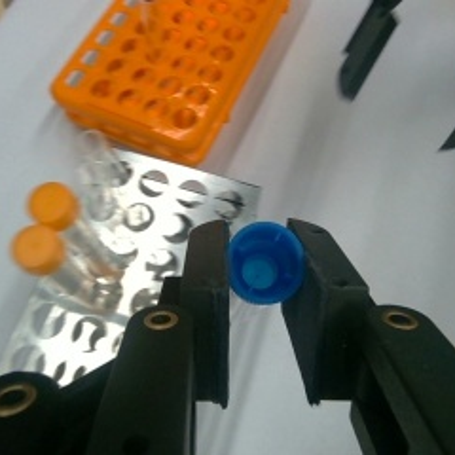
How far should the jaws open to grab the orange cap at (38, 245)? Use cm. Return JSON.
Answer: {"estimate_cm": 2.1}
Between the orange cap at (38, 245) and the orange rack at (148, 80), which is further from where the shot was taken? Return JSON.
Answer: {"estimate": "orange rack"}
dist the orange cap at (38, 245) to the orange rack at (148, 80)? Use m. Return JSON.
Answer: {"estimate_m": 0.187}
